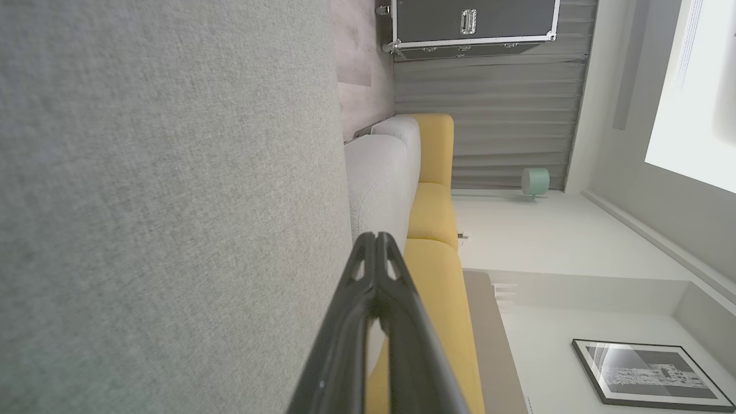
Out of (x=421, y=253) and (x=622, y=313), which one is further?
(x=622, y=313)

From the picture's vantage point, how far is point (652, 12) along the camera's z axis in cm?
242.3

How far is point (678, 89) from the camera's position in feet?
6.907

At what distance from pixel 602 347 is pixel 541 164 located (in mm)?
2409

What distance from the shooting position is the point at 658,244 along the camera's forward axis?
7.051 feet

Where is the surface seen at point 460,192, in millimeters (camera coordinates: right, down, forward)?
(1125, -178, 3609)

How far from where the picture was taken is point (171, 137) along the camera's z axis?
120 millimetres

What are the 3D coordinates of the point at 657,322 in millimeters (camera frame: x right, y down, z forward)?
(1839, 736, 1755)

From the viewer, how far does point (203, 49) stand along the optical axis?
13.5 centimetres

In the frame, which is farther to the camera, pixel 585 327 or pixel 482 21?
pixel 482 21

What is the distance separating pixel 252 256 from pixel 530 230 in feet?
9.146

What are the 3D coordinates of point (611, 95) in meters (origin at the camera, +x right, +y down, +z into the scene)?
(2.544, -1.172, 3.020)

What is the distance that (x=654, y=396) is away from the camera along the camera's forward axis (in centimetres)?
127.6

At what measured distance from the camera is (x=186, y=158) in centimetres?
12.7

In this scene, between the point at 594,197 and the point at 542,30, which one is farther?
the point at 594,197

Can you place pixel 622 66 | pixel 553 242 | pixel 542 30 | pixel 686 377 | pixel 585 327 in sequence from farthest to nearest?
pixel 622 66, pixel 553 242, pixel 542 30, pixel 585 327, pixel 686 377

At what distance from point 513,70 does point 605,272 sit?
2.324 m

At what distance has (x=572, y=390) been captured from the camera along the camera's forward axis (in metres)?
1.366

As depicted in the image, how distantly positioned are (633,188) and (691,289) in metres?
1.244

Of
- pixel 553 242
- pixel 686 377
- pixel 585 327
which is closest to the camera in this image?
pixel 686 377

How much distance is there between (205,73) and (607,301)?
2.503 meters

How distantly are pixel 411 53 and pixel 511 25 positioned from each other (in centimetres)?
84.9

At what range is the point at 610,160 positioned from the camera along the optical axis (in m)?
2.991
